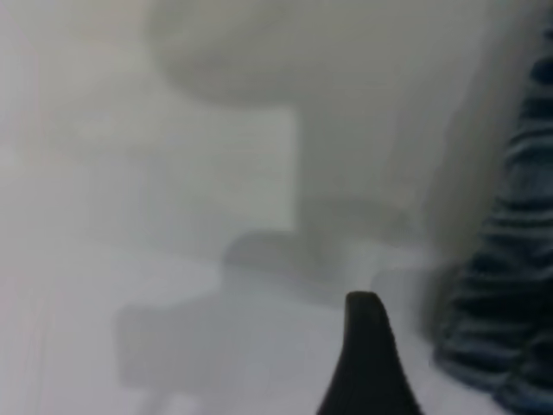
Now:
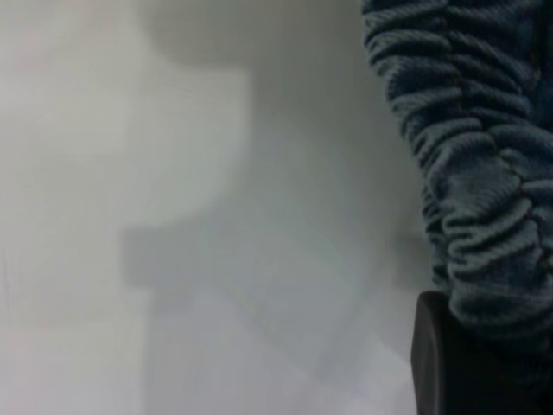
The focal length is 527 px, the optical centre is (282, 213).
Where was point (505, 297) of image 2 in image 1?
moved
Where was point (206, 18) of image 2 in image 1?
[351, 29]
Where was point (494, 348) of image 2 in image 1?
on the gripper
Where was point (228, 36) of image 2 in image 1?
[377, 56]
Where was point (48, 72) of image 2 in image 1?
[130, 81]
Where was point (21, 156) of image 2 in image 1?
[78, 188]
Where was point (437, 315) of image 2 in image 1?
on the gripper
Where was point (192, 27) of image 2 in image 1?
[330, 39]
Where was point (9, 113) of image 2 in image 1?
[71, 131]
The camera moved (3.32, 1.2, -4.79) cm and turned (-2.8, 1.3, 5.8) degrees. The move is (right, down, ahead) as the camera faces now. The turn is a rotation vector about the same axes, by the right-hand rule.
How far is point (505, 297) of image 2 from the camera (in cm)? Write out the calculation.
Match in image 1: it moved, so can't triangulate
Estimated depth ≈ 10.5 cm
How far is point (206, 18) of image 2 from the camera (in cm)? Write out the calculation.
Match in image 1: (351, 29)
Lens distortion: small
Corrected for the turn = (351, 29) rotated by (2.8, -1.3, -5.8) degrees = (320, -5)
Disparity in x = 320 - 206 = 114 px
Pixels from centre = 320 - 282 = 38 px
Depth = (focal length × move right - pixels from centre × move ahead) / disparity = (527 × 3.32 - 38 × (-4.79)) / 114 = (1749.64 - (-182.02)) / 114 = 1931.66 / 114 = 16.9 cm
